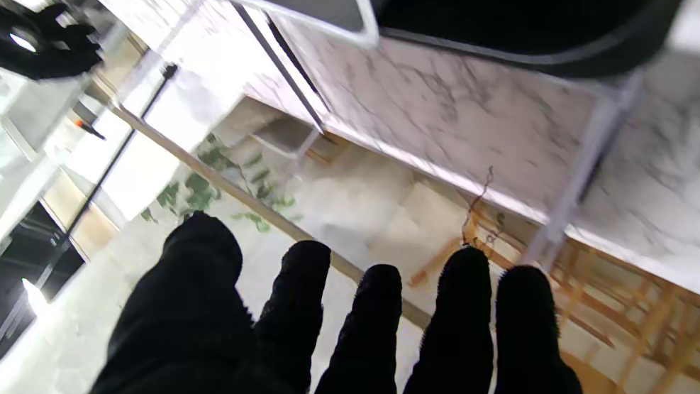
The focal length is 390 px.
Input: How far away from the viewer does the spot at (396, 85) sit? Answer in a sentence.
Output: It's 39 cm away.
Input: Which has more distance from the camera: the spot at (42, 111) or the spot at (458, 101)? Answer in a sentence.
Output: It would be the spot at (42, 111).
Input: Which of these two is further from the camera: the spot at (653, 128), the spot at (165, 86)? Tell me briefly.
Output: Farther: the spot at (165, 86)
